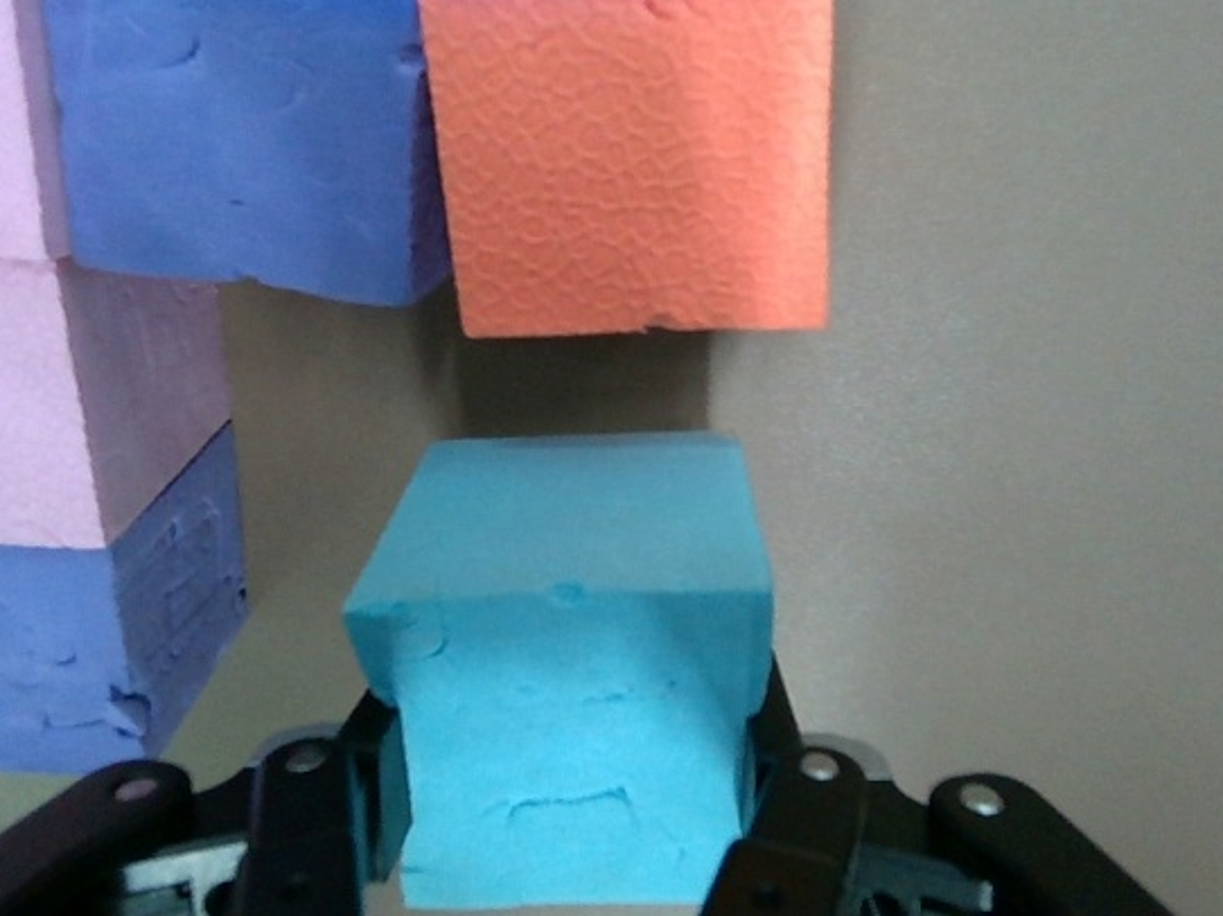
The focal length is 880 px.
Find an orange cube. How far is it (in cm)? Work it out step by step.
Location: (632, 125)
Endpoints: (435, 142), (832, 122)
Size in pixels = √((832 - 435)² + (142 - 122)²) = 398 px
Real size ≈ 5.9 cm
Depth = focal length × real size / size in pixels = 880 × 5.9 / 398 = 13.0 cm
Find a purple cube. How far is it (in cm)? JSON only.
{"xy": [240, 93], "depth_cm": 13.6}
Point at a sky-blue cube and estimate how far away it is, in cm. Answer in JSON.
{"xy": [569, 705], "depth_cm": 12.7}
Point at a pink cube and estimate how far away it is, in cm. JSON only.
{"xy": [16, 398], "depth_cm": 15.6}
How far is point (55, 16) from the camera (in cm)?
13.2
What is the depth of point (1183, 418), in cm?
20.1
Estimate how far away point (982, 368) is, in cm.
20.1
